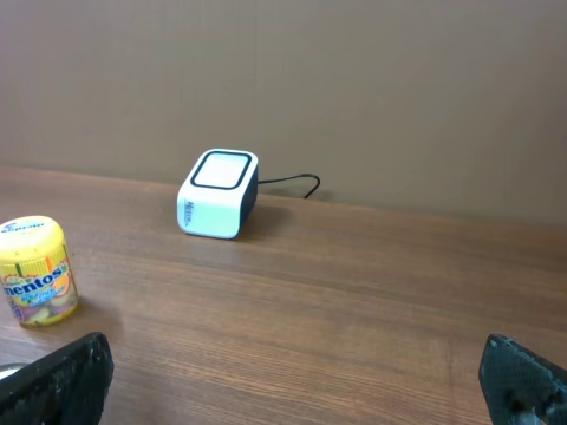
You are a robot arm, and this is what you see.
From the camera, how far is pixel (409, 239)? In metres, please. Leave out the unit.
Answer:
0.53
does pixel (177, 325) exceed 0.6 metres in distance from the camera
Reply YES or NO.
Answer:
NO.
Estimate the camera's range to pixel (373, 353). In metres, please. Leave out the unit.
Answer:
0.34
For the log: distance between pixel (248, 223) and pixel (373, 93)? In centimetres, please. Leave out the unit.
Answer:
27
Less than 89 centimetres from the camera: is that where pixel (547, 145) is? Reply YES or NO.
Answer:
YES.
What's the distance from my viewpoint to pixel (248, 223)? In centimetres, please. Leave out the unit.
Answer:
56
